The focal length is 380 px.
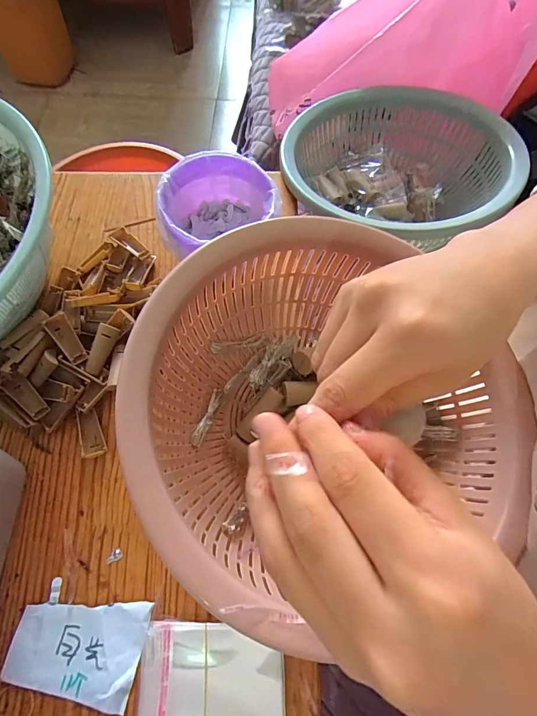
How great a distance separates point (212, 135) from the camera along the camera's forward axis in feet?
4.38

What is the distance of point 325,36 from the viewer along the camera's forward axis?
0.55 metres

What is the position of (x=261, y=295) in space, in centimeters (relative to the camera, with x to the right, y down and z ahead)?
(-0.7, -5.7, 34.1)

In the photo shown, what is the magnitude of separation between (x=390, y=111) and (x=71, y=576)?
670 mm

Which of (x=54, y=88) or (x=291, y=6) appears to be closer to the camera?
(x=291, y=6)

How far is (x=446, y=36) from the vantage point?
0.48 meters

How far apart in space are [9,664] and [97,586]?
7.7 cm

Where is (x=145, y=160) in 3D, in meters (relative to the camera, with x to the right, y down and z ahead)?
(-0.249, -0.396, 0.739)

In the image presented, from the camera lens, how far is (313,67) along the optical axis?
0.57 m

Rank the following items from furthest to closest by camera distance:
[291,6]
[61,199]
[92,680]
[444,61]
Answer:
[291,6]
[444,61]
[61,199]
[92,680]

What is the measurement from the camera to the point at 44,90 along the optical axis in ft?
3.91

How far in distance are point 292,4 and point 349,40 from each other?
19.8cm

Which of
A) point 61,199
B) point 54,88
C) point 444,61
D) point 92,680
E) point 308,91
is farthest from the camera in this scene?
point 54,88

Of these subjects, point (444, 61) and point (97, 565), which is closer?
point (97, 565)

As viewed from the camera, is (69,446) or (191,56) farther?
(191,56)

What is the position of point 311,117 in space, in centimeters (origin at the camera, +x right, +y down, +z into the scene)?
(5.6, -32.7, 51.0)

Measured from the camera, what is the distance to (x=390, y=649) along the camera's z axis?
0.10 meters

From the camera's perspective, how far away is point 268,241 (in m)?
0.29

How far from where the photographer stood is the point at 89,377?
1.137 ft

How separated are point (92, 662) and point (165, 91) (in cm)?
148.4

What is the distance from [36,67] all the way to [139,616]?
5.499 feet

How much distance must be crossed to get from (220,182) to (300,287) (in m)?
0.15

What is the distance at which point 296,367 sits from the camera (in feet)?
1.10
